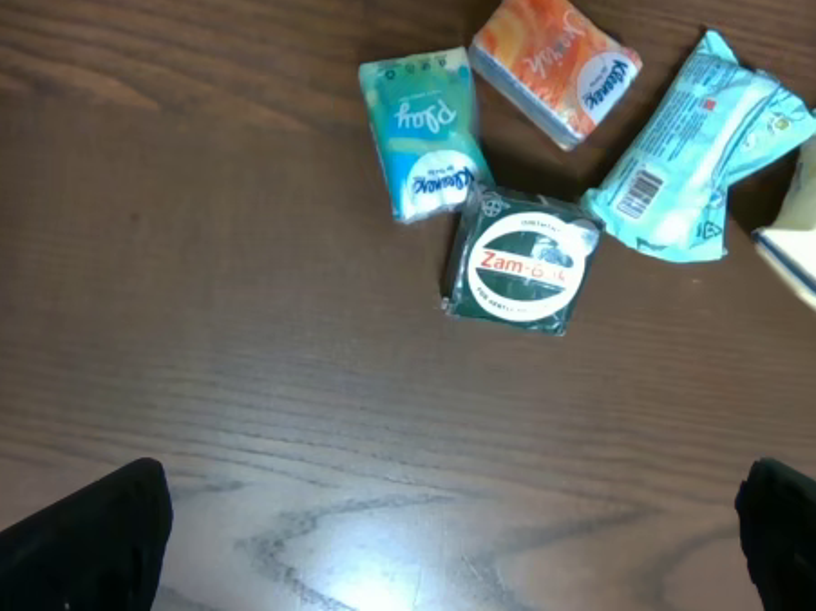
Would you say the round tin at (x=523, y=270) is less than 50 centimetres from the gripper's fingertips? Answer yes or no. Answer: Yes
what in-plane offset gets the end effector aligned with the teal packet at (x=692, y=141) in the wrist cam view
Answer in cm. Answer: 11.9 centimetres right, 0.9 centimetres up
What's the approach distance from the fingertips to the teal packet at (x=692, y=141)? Answer in cm. Answer: About 22.1 centimetres
